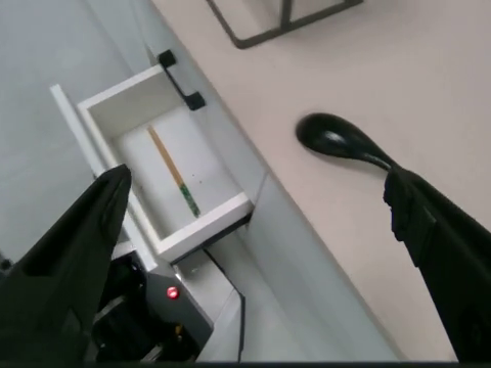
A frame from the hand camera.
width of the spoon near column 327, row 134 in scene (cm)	2.8
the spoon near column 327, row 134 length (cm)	7.7
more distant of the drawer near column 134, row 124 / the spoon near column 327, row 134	drawer
